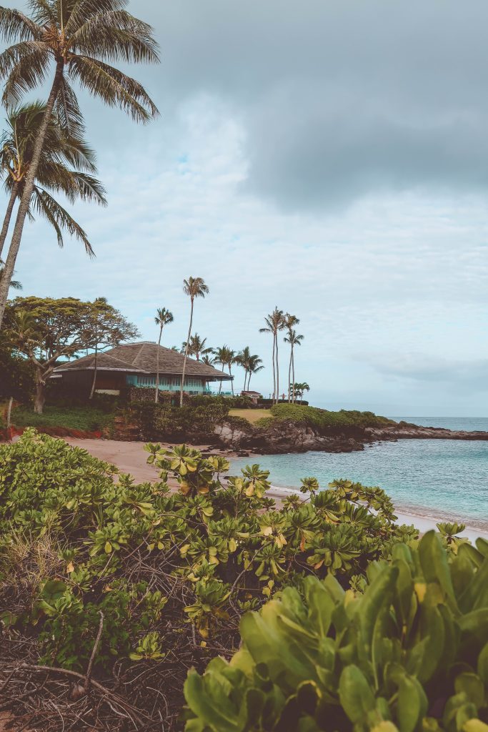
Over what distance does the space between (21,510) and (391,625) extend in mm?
4090

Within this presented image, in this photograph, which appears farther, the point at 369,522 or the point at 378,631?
the point at 369,522

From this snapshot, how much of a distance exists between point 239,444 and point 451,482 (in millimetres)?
15204

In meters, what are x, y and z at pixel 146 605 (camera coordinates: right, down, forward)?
(-0.64, 1.56, 2.66)

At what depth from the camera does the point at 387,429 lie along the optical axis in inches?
2053

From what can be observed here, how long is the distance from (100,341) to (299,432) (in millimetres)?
17638

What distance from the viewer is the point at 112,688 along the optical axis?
7.54ft

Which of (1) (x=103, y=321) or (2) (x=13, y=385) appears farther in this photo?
(1) (x=103, y=321)

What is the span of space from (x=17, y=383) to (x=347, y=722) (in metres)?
20.2

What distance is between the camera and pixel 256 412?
123 feet

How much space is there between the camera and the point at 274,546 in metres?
2.70

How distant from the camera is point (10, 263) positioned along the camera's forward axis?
440 inches

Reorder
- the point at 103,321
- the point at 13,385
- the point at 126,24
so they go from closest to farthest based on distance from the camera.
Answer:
the point at 126,24 < the point at 13,385 < the point at 103,321

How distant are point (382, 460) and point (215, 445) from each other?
12.6 meters

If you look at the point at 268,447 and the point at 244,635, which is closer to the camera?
the point at 244,635

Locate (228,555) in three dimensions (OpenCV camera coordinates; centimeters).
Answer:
(-11, 132, 284)

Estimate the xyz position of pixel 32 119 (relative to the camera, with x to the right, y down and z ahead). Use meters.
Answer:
(-7.81, -9.12, 15.02)

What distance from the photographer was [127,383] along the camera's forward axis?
37.1 m

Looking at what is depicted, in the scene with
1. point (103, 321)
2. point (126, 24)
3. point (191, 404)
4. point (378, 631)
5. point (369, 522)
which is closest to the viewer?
point (378, 631)

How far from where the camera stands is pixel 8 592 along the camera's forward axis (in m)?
2.99

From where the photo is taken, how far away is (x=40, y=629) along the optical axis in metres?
2.80

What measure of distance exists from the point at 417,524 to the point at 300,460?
1743 centimetres

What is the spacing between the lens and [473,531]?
36.6 ft
